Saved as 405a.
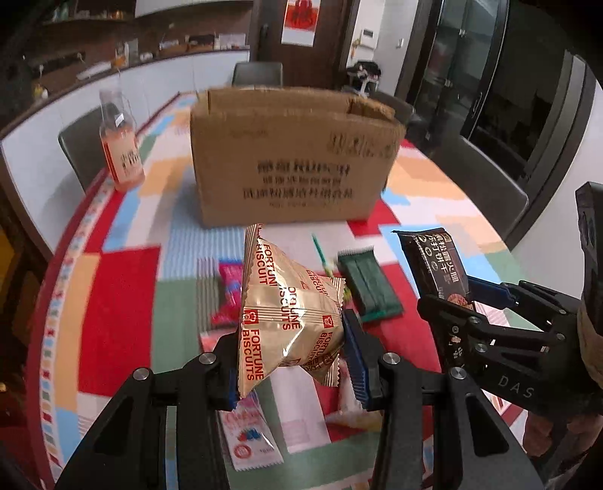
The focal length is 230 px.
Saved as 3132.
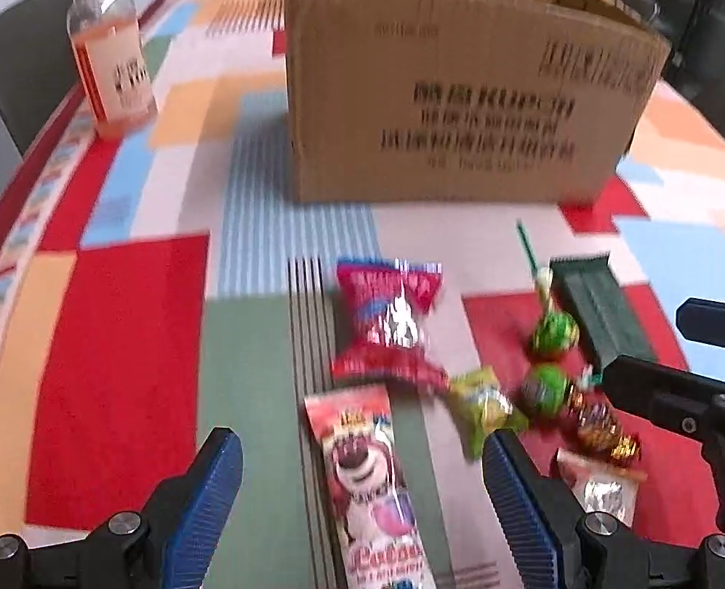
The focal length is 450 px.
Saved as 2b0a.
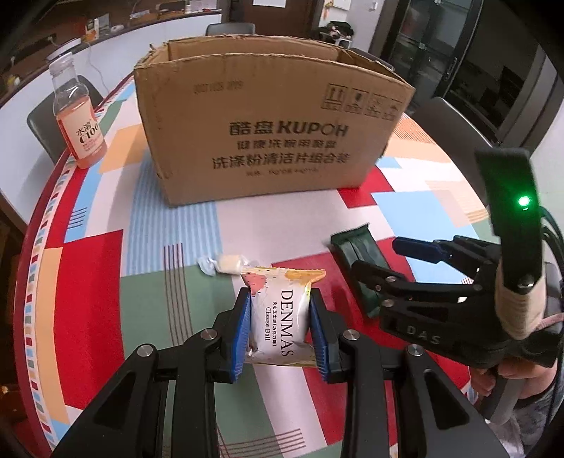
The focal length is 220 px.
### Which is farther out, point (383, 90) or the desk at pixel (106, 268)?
desk at pixel (106, 268)

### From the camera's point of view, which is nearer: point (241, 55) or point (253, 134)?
point (241, 55)

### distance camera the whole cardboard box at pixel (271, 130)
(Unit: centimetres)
16.0

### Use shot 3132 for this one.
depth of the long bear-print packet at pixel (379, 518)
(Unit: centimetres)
17.2

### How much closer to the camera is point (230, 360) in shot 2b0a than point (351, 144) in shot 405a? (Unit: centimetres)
15.3

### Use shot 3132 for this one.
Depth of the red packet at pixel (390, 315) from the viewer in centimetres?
21.5

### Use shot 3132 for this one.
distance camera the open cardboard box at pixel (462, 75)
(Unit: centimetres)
22.3

